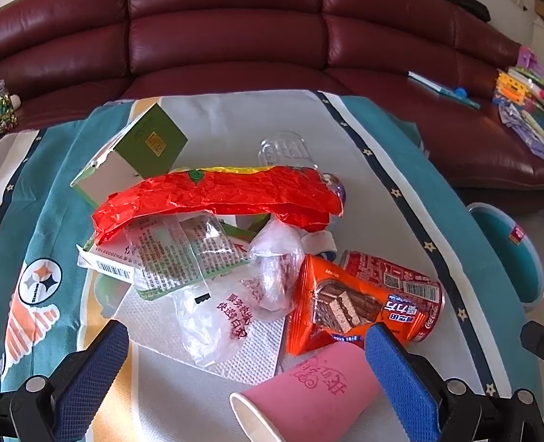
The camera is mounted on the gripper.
Input: Can you tell me whether the surface at x=127, y=230 or the surface at x=349, y=234 is closer to the camera? Tell me briefly.
Output: The surface at x=127, y=230 is the nearer one.
Input: I need to know which of the surface at x=61, y=53 and the surface at x=168, y=238 is farther from the camera. Tell me briefly.
Output: The surface at x=61, y=53 is the farther one.
Input: Report the depth value at the surface at x=40, y=122. Roughly is fine. Tell me briefly.
Output: About 528 millimetres.
